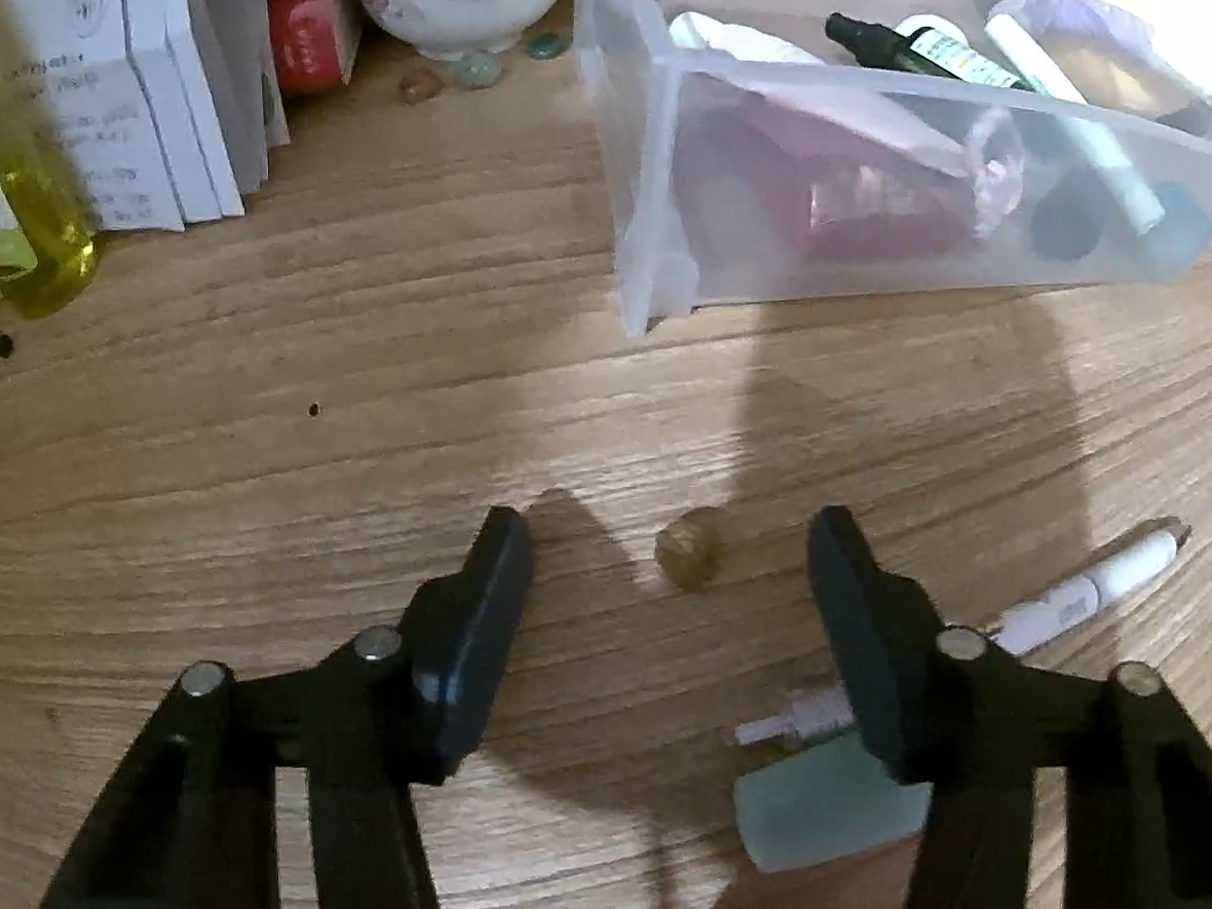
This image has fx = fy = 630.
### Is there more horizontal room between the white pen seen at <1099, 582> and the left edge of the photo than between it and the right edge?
yes

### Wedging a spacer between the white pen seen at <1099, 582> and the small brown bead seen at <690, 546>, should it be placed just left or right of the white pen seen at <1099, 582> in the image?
left

